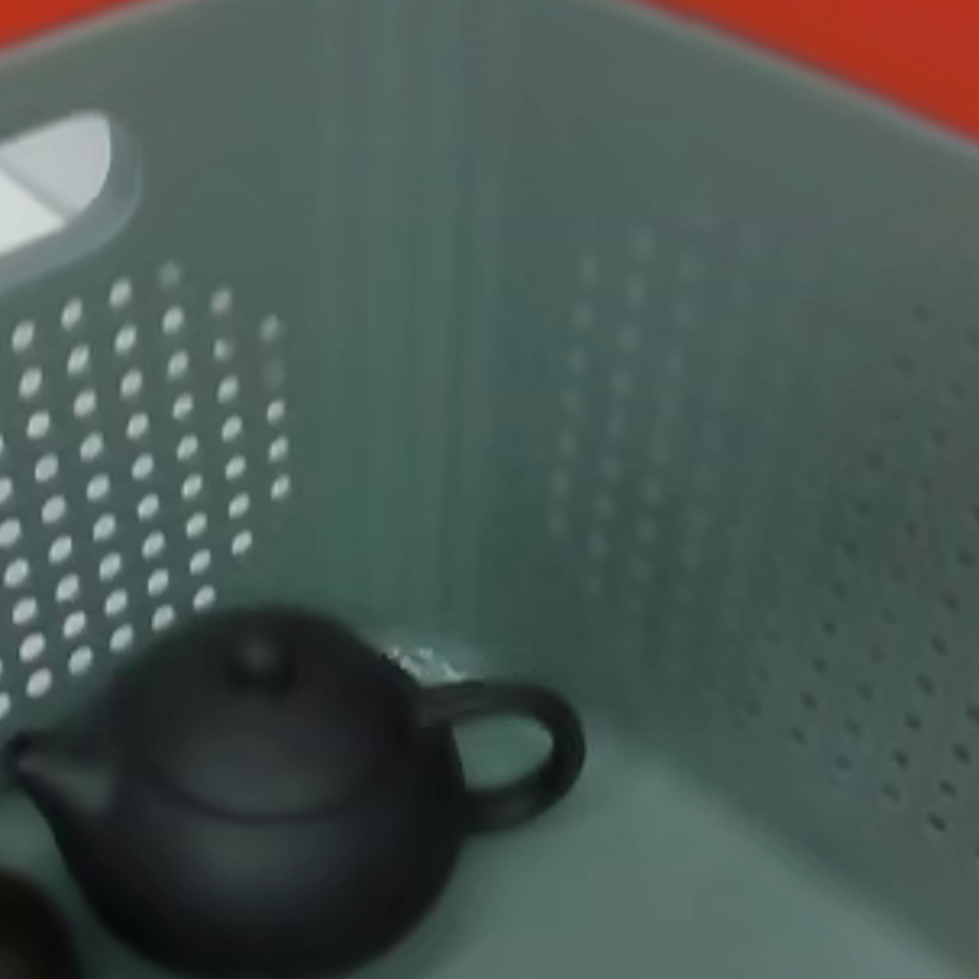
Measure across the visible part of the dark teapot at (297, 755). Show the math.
Physical size ≈ 7.4 cm
Edge pixels: (207, 622), (411, 924)
Apparent size = √((411 − 207)² + (924 − 622)²) = 364 px
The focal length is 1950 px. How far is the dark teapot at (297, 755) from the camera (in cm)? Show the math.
Depth = focal length × physical size / apparent size = 1950 × 7.4 / 364 = 39.6 cm
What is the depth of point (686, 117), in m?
0.335
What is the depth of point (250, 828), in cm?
37.2
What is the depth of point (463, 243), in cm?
38.7
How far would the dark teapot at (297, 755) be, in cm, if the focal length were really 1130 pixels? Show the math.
Depth = focal length × physical size / apparent size = 1130 × 7.4 / 364 = 23.0 cm
